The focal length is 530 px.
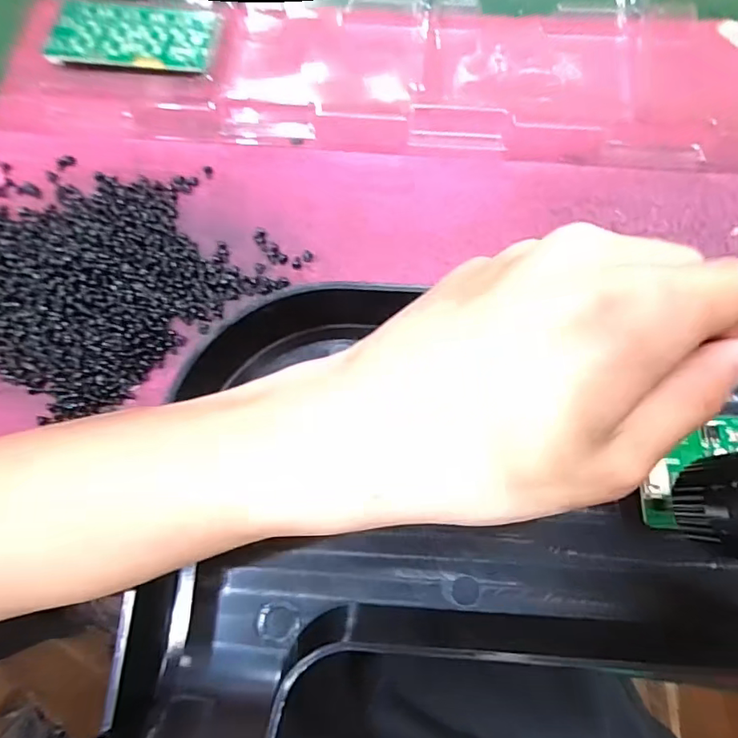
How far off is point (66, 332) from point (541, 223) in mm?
239

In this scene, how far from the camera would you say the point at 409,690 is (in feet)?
1.195

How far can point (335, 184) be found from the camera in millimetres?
279

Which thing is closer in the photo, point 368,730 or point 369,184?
point 369,184

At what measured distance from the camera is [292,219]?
0.901ft

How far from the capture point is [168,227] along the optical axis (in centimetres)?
27.2

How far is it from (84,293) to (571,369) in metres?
0.225

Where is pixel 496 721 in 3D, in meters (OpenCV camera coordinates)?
(0.084, 0.233, 0.353)

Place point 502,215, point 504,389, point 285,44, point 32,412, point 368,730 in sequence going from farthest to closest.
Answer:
point 368,730
point 285,44
point 502,215
point 32,412
point 504,389

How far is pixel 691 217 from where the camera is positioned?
0.882 feet

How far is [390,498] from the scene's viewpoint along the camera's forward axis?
0.449ft

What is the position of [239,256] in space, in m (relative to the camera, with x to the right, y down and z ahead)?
(-0.066, -0.057, 0.268)

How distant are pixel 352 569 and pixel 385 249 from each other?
154 millimetres

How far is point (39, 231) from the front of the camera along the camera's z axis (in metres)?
0.262

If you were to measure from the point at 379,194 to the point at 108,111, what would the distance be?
157mm

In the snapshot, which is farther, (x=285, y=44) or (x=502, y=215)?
(x=285, y=44)

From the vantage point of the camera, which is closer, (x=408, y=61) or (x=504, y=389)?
(x=504, y=389)

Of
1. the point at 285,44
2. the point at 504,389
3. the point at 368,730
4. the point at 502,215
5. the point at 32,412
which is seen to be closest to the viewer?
the point at 504,389

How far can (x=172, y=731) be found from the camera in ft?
0.645

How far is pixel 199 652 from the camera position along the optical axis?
21.4 centimetres

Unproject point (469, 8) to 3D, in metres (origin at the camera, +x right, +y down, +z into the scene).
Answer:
(0.060, -0.213, 0.313)

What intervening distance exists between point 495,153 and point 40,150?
0.246m

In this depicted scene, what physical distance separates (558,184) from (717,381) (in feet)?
0.531
